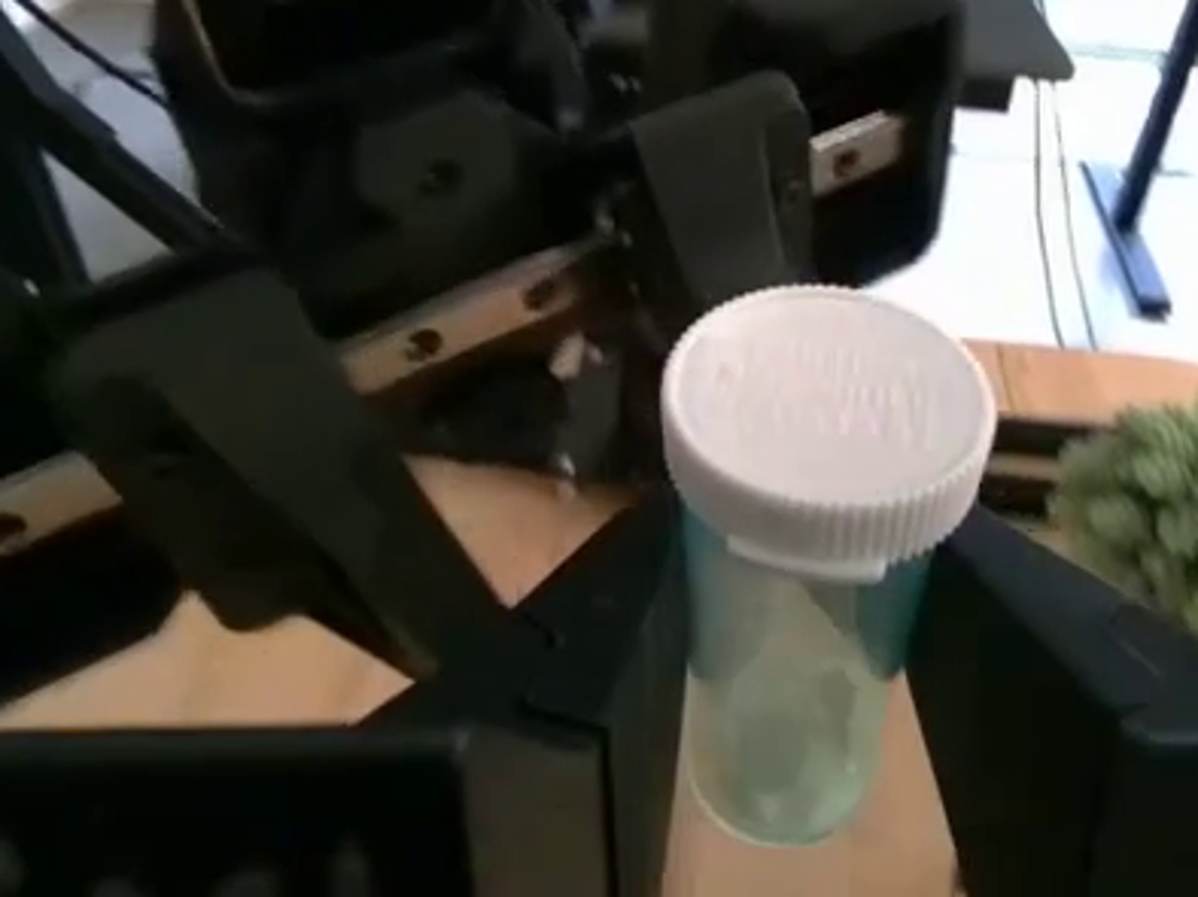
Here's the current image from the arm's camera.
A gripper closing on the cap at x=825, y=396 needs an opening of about 27 millimeters.
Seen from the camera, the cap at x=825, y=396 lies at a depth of 84 millimeters.
